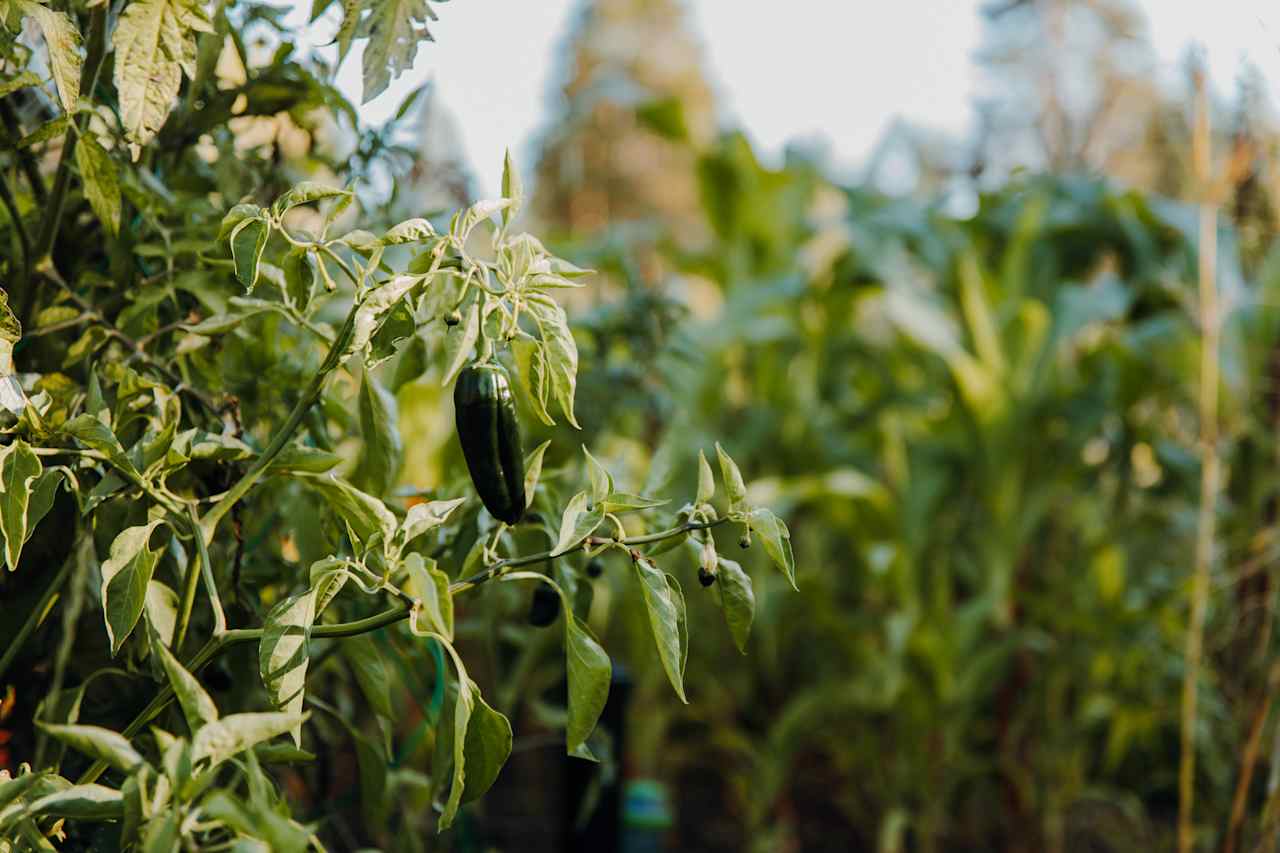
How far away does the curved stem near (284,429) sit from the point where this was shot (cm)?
79.4

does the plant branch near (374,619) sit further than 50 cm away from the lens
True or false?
True

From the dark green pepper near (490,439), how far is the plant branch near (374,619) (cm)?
9.6

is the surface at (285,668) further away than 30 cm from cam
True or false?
True

